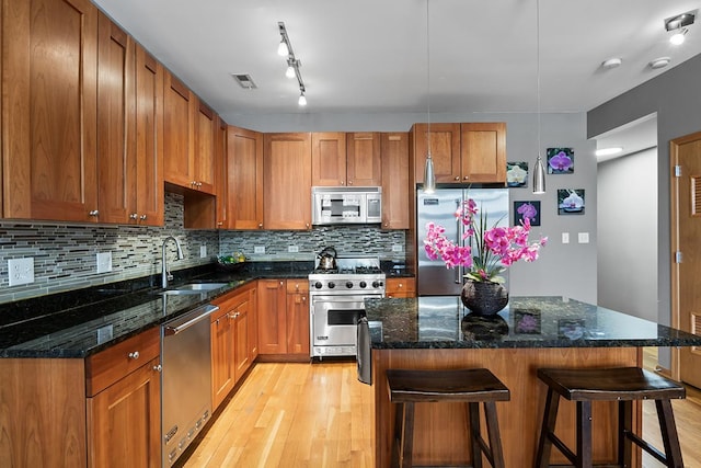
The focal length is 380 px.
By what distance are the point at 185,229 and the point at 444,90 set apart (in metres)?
2.80

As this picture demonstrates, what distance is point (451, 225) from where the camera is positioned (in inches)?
146

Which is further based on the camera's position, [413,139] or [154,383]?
[413,139]

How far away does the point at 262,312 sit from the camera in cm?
379

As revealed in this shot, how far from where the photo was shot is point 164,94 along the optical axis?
252 cm

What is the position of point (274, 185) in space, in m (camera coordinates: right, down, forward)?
(-0.82, -0.52, 4.07)

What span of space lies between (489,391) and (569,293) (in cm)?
355

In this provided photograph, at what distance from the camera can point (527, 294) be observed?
4.28 meters

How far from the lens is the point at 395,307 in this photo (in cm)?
209

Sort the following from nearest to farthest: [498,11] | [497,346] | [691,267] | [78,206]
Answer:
[497,346] → [78,206] → [498,11] → [691,267]

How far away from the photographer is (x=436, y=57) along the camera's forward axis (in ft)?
9.71

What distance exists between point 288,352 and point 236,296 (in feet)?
3.49

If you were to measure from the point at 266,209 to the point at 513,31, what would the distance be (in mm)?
2735

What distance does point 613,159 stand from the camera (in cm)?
565

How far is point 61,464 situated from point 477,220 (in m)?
3.41

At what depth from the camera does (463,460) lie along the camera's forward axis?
1678 mm

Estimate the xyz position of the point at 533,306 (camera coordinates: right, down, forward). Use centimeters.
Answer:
(102, 40, 211)

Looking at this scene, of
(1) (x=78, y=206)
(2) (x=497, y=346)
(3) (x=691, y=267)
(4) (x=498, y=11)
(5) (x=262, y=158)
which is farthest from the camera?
(5) (x=262, y=158)

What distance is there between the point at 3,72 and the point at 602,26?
3.25 m

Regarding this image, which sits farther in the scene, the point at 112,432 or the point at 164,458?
the point at 164,458

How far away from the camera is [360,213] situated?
159 inches

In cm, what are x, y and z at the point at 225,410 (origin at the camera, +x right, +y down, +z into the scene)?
(-93, 130, 280)

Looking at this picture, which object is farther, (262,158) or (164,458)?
(262,158)
